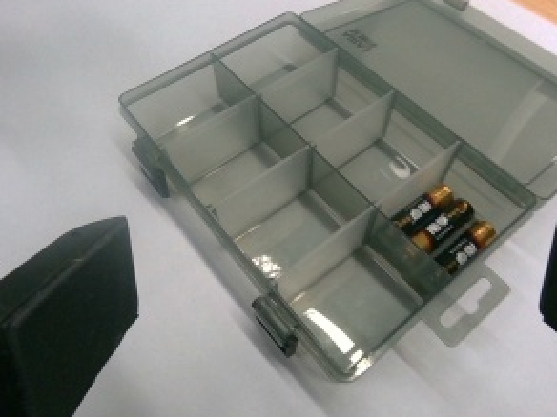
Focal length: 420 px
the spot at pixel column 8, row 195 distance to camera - 26cm
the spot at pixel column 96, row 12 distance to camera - 35cm
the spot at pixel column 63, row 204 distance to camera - 26cm
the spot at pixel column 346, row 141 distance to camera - 24cm
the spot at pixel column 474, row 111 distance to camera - 28cm
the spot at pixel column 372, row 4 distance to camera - 35cm
